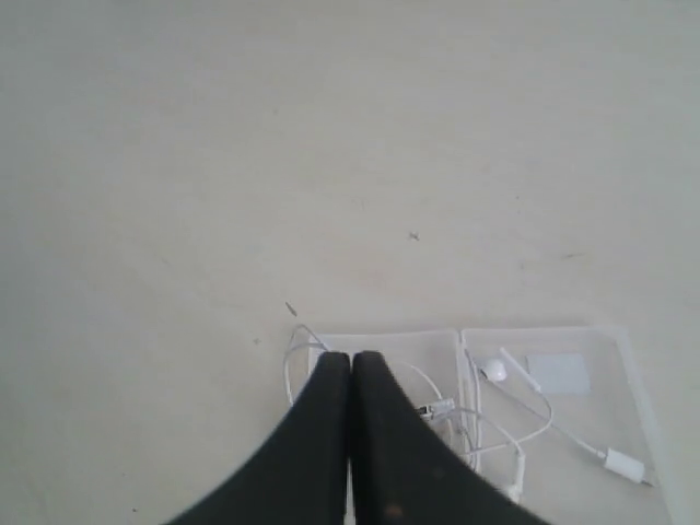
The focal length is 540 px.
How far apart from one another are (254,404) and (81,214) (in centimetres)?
26.8

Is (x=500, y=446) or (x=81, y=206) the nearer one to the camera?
(x=500, y=446)

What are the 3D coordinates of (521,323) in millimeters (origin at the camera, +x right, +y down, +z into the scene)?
(110, 52, 343)

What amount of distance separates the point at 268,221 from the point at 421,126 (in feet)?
0.536

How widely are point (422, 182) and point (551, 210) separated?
0.334 ft

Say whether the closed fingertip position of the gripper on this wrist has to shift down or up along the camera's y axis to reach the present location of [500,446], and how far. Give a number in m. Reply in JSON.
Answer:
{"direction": "down", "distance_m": 0.081}

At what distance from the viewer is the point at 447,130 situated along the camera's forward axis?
0.476 m

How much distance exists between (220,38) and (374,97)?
0.808 feet

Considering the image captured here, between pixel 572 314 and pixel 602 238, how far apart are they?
2.61 inches

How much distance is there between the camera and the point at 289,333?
1.215ft

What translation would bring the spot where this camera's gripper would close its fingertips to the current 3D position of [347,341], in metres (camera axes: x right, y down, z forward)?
(0.000, 0.034, 0.236)

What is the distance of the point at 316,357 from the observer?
351 mm

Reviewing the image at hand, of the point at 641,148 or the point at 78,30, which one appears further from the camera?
the point at 78,30

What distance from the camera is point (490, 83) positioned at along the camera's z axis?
50.7 cm

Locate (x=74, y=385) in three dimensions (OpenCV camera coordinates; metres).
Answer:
(-0.188, 0.099, 0.375)

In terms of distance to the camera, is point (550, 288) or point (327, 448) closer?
point (327, 448)

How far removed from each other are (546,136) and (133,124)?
409 millimetres

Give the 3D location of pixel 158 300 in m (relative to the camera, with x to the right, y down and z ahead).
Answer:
(-0.144, 0.045, 0.410)

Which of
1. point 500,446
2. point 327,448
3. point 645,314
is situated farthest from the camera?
point 645,314

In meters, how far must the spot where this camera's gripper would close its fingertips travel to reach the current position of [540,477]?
0.215

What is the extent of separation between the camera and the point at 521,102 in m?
0.481

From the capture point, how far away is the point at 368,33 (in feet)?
1.985

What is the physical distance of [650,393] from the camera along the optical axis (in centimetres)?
30.2

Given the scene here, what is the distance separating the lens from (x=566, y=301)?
1.141 feet

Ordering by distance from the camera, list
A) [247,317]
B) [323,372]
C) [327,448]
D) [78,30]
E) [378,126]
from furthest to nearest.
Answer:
[78,30] → [378,126] → [247,317] → [323,372] → [327,448]

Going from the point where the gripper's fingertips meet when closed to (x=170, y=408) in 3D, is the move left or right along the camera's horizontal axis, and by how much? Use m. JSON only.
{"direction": "left", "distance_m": 0.115}

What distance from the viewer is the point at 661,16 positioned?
0.524 m
